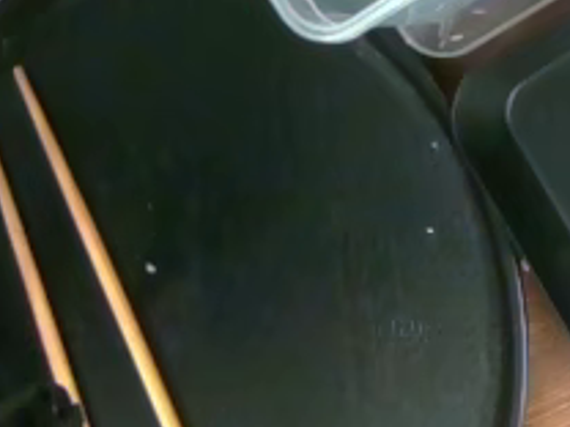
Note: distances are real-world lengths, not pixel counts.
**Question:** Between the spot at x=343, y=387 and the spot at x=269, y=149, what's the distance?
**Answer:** Approximately 11.3 cm

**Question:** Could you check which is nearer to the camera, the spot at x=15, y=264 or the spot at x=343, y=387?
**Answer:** The spot at x=343, y=387

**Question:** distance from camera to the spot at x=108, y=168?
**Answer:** Approximately 47.0 cm

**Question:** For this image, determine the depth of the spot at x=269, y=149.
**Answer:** Approximately 42.1 cm

